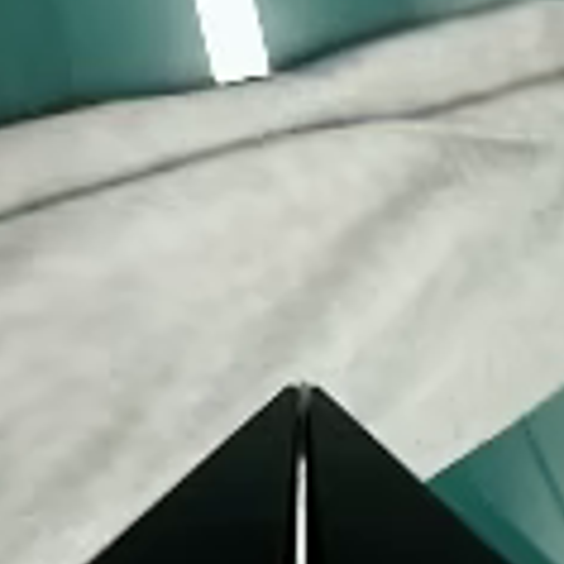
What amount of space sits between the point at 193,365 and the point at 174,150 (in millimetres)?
60

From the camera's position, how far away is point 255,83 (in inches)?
12.84

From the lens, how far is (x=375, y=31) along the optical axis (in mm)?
359

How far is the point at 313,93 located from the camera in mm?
338

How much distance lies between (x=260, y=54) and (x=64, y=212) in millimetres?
81

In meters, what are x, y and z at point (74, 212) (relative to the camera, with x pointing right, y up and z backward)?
(-0.052, 0.017, -0.288)

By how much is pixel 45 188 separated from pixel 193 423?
0.080 meters

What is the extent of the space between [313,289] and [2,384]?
102 millimetres

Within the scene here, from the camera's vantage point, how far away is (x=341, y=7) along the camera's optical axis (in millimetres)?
349

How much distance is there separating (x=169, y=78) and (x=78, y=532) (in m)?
0.122

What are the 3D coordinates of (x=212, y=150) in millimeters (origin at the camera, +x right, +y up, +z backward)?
(-19, 37, -318)

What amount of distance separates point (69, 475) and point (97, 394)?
2.2 centimetres

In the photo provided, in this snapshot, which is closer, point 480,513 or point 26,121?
point 26,121

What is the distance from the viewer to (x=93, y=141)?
29.0 centimetres

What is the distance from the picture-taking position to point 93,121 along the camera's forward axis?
29.0cm

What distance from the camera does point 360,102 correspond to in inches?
13.87

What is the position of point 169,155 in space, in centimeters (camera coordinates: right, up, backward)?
(-3.0, 3.4, -30.8)

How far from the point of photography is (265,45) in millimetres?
332

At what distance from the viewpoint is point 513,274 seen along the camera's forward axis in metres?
0.411
